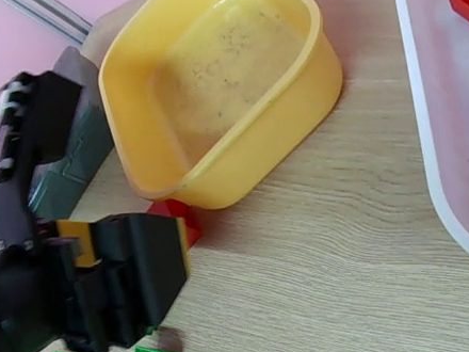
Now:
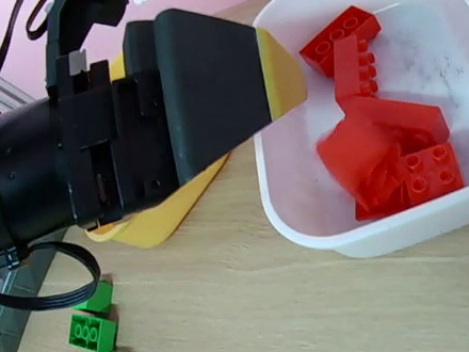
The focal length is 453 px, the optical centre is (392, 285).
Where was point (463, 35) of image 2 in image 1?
out of view
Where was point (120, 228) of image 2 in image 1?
[182, 182]
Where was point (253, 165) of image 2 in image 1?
[373, 123]
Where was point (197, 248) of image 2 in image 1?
[285, 217]
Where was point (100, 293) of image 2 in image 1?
hidden
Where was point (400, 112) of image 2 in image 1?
out of view
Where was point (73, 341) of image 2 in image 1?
hidden
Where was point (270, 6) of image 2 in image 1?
out of view
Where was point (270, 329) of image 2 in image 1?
[387, 344]
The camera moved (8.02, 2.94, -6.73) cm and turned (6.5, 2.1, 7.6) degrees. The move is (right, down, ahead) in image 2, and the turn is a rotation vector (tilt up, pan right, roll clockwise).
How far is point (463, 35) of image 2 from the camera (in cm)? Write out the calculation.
Same point in image 1: out of view, so can't triangulate
Depth by eye: about 29.3 cm
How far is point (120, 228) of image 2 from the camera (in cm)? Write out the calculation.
Same point in image 1: (182, 182)
Lens distortion: too large to triangulate
Depth by eye: about 29.7 cm
